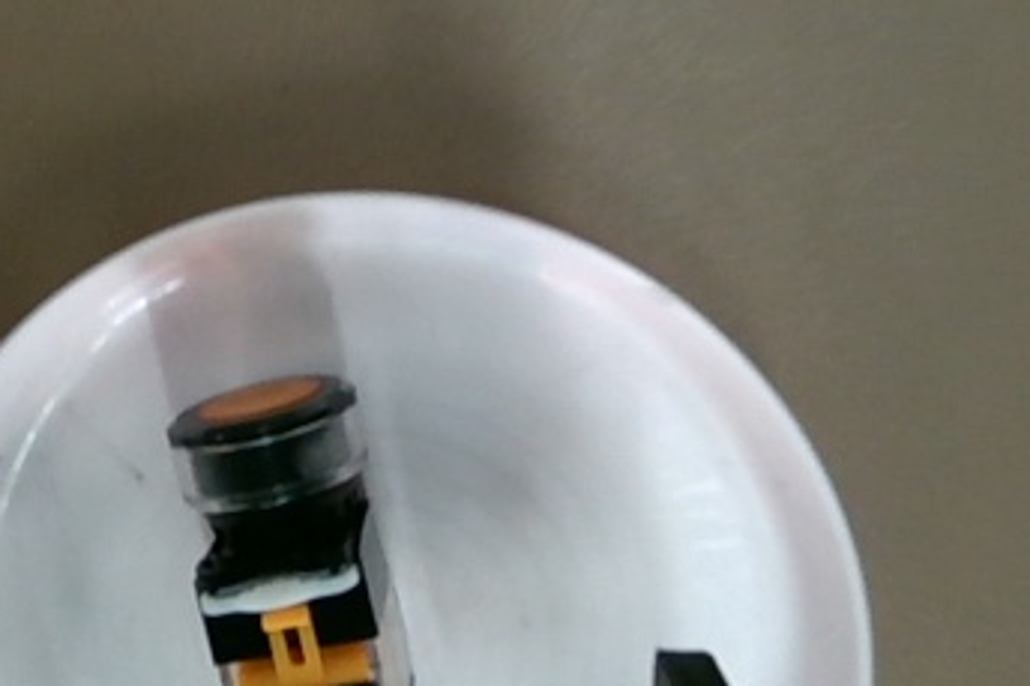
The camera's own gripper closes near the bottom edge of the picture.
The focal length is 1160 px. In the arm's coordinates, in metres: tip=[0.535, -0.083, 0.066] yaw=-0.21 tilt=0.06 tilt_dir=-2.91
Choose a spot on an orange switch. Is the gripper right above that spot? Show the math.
Orange switch: at (279, 567)
Where the gripper would land: (338, 612)
Gap right in the picture ≈ -0.009 m
Gap up in the picture ≈ 0.007 m
Picture right, in the arm's axes = (cos(yaw), sin(yaw)) = (cos(-0.21), sin(-0.21)) = (0.978, -0.208)
Picture up, in the arm's axes = (-sin(yaw), cos(yaw)) = (0.208, 0.978)
Move = gap right × picture right + gap up × picture up = -0.009 × (0.978, -0.208) + 0.007 × (0.208, 0.978) = (-0.007, 0.009) m
Goal = tip + move = (0.535, -0.083) + (-0.007, 0.009) = (0.528, -0.074) m
Length of the move = √((-0.007)² + 0.009²) = 0.011 m
Lined up (within 0.02 m)? 0.011 < 0.02, so yes
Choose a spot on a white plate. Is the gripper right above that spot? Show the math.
White plate: at (633, 492)
Where the gripper would land: (338, 612)
Gap right in the picture ≈ 0.053 m
Gap up in the picture ≈ 0.006 m
Picture right, in the arm's axes = (cos(yaw), sin(yaw)) = (cos(-0.21), sin(-0.21)) = (0.978, -0.208)
Picture up, in the arm's axes = (-sin(yaw), cos(yaw)) = (0.208, 0.978)
Move = gap right × picture right + gap up × picture up = 0.053 × (0.978, -0.208) + 0.006 × (0.208, 0.978) = (0.053, -0.005) m
Goal = tip + move = (0.535, -0.083) + (0.053, -0.005) = (0.588, -0.088) m
Length of the move = √(0.053² + (-0.005)²) = 0.053 m
Lined up (within 0.02 m)? 0.053 ≥ 0.02, so no
